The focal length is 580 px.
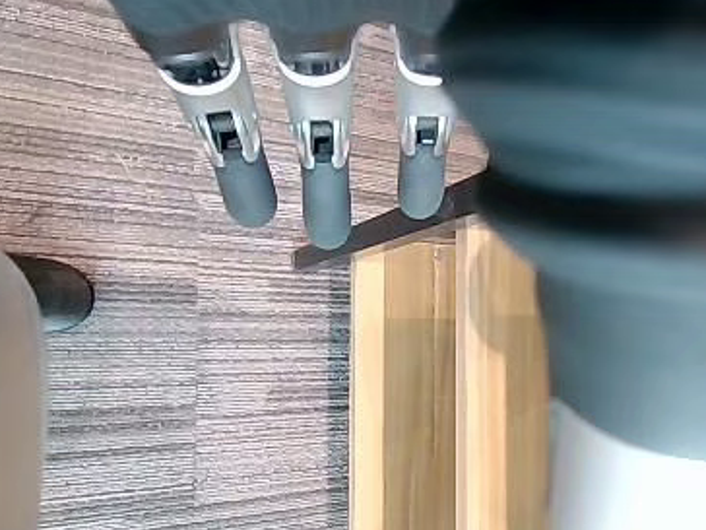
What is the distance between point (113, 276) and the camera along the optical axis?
52.1cm

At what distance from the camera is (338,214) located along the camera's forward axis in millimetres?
184

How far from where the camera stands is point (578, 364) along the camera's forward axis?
0.198ft

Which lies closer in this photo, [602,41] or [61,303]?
[602,41]

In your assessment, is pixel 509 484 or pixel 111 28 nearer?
pixel 509 484

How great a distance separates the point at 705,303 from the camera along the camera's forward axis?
5.0 centimetres

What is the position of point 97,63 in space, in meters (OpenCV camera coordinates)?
(-0.227, -0.178, 0.533)

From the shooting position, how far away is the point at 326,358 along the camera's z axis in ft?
1.989

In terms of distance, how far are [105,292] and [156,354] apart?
71 mm

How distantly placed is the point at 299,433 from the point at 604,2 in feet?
1.897

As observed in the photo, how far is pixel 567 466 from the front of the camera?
0.067 m

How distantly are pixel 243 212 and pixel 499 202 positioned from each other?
0.123 meters

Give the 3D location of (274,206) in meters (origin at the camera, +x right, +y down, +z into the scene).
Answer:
(-0.024, -0.018, 0.181)

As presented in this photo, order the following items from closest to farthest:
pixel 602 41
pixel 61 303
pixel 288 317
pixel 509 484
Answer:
pixel 602 41, pixel 509 484, pixel 61 303, pixel 288 317

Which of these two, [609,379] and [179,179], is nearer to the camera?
[609,379]

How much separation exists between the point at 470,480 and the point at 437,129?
0.275m

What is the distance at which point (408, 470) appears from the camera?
0.521 m

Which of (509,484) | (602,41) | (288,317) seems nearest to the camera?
(602,41)

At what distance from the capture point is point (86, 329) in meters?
0.507

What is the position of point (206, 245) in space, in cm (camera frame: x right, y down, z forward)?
(-14.1, -1.8, 56.1)

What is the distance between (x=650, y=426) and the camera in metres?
0.057

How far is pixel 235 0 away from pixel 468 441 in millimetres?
329
